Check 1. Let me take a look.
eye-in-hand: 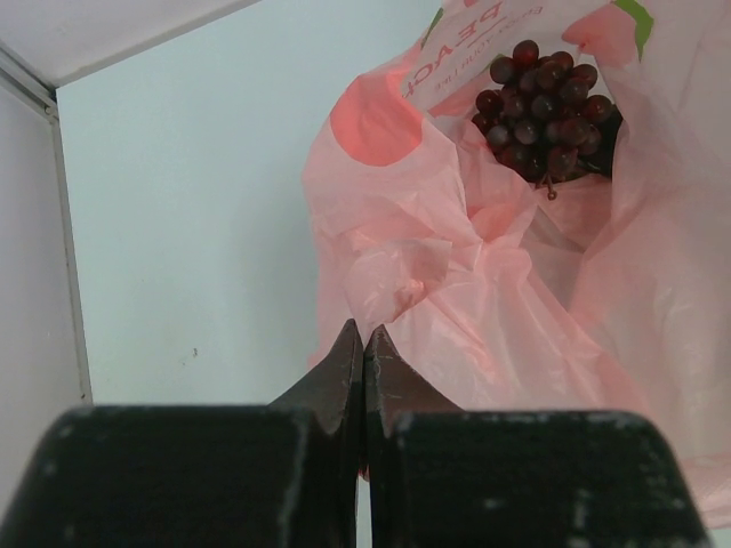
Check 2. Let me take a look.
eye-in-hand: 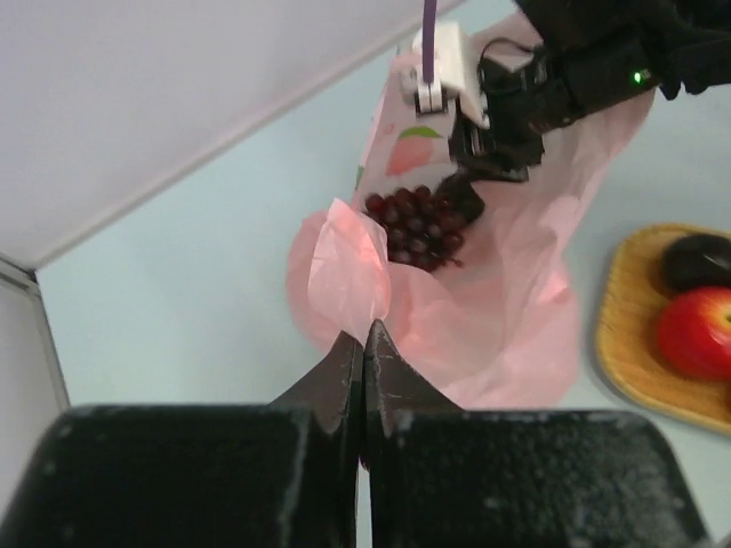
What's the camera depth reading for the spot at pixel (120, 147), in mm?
618
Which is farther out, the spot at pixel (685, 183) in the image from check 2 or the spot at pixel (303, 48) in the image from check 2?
spot at pixel (303, 48) in the image from check 2
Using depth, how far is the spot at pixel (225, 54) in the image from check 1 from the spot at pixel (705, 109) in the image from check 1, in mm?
466
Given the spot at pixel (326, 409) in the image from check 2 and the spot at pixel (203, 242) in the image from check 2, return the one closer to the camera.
spot at pixel (326, 409) in the image from check 2
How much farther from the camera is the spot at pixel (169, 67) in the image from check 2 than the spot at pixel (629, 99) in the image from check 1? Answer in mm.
262
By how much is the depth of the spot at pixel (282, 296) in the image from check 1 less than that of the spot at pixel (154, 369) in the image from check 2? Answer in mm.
126
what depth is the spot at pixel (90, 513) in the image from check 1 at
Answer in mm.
30
